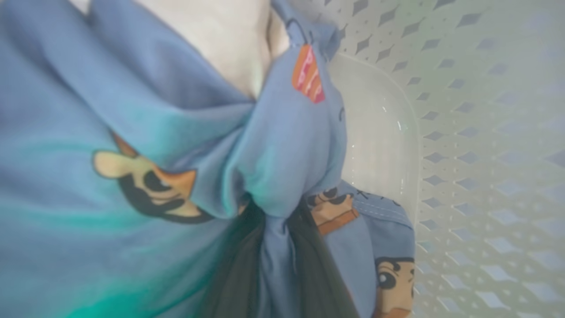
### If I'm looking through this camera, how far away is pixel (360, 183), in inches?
Roughly 4.5 in.

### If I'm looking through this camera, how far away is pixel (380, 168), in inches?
Roughly 4.5 in.

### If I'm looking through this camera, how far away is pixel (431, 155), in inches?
Roughly 4.2 in.

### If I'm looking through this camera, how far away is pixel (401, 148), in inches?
Roughly 4.4 in.

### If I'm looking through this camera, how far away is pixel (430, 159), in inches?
Roughly 4.2 in.

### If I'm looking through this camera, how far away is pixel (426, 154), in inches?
Roughly 4.2 in.

